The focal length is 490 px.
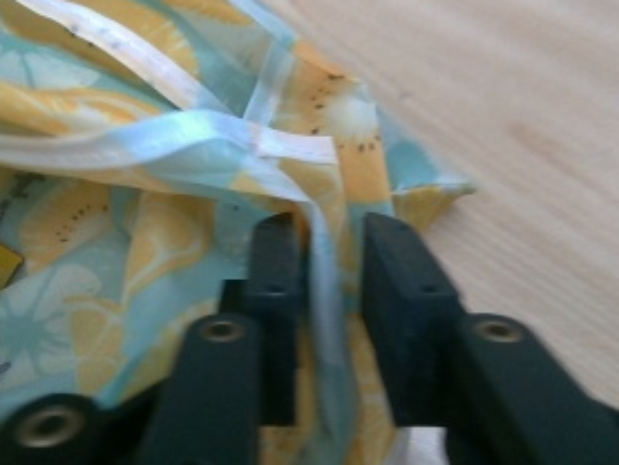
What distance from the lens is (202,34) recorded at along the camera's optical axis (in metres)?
0.135

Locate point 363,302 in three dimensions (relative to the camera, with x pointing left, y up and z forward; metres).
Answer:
(-0.010, -0.013, 0.094)

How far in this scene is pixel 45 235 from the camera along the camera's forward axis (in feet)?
0.393

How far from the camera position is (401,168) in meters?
0.131

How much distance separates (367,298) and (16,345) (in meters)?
0.072

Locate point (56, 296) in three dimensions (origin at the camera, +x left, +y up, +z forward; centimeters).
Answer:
(5.7, -1.4, 10.6)

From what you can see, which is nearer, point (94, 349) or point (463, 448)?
point (463, 448)

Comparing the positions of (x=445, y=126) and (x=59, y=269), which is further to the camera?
(x=445, y=126)

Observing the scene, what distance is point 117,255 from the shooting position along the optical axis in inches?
4.57

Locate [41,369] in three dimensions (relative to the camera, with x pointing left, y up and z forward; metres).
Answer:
(0.055, -0.028, 0.097)

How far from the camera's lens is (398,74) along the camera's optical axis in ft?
0.528

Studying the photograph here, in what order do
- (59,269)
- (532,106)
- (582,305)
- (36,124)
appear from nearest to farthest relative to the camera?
1. (36,124)
2. (59,269)
3. (582,305)
4. (532,106)

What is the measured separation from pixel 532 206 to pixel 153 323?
0.111 meters

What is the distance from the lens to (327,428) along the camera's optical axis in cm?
9.0

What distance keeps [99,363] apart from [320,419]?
1.82 inches

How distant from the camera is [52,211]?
0.123 meters

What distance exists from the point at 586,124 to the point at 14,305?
168 mm

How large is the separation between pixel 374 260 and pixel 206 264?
40mm

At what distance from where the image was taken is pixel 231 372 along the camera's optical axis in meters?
0.061

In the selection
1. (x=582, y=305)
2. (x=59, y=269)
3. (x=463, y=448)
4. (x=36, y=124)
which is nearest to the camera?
(x=463, y=448)

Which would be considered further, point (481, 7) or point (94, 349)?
point (481, 7)

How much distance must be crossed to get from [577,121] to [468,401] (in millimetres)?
126

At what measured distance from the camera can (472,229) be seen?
0.142 m
